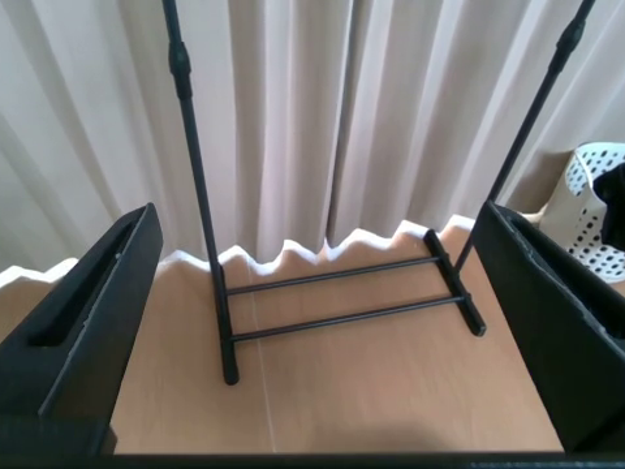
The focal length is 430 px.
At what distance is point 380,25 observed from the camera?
3.079ft

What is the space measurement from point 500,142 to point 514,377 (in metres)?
0.70

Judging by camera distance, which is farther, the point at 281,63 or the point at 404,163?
the point at 404,163

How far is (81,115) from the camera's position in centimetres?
93.3

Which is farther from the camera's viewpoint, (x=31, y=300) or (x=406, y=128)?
(x=31, y=300)

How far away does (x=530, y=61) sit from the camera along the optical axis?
1.15 metres

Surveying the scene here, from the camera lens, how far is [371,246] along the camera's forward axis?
1528mm

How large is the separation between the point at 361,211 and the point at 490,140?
454 millimetres

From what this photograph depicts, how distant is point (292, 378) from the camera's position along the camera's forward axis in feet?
3.93

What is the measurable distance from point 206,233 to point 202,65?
372 millimetres

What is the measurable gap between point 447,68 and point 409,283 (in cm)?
66.9

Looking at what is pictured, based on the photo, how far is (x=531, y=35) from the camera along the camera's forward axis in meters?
1.10

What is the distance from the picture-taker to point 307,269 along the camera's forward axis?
4.751 ft

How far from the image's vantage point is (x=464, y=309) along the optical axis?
53.32 inches

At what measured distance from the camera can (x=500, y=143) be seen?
4.418 feet

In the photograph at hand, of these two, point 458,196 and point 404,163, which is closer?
point 404,163

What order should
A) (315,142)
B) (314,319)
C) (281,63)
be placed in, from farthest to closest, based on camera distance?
(314,319) > (315,142) > (281,63)

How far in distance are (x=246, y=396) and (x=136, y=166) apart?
68.6 cm

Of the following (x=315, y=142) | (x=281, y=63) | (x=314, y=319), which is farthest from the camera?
(x=314, y=319)

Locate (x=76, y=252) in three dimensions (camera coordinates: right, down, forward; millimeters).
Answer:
(-759, 56, 1328)

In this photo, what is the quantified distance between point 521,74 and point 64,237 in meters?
1.40

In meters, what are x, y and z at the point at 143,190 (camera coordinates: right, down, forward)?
(-0.469, -0.123, 1.164)

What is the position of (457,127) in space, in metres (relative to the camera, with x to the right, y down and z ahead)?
(0.407, -0.304, 1.224)
